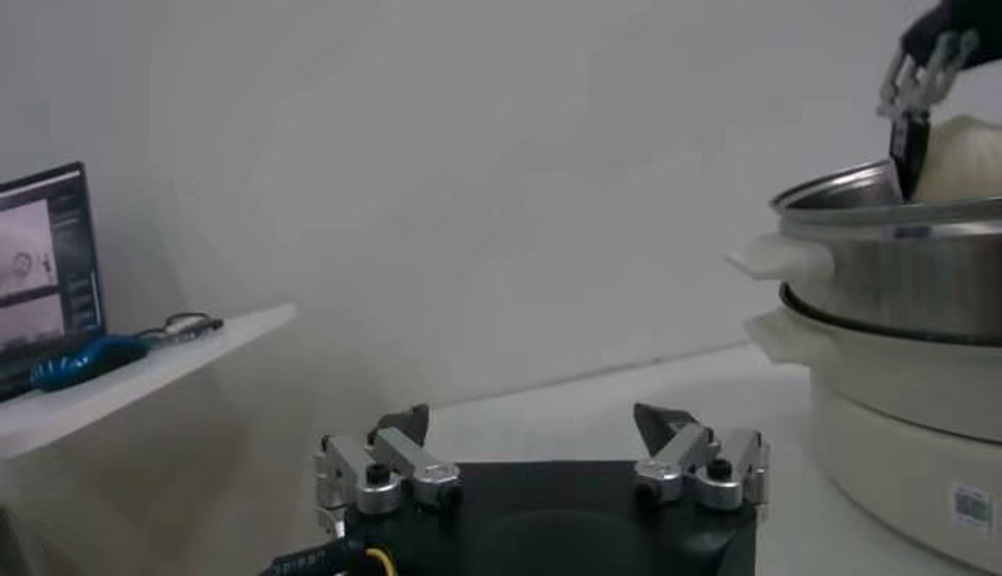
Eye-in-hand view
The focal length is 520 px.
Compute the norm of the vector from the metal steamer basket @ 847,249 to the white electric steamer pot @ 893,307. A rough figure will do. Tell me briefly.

About 4 cm, straight-line.

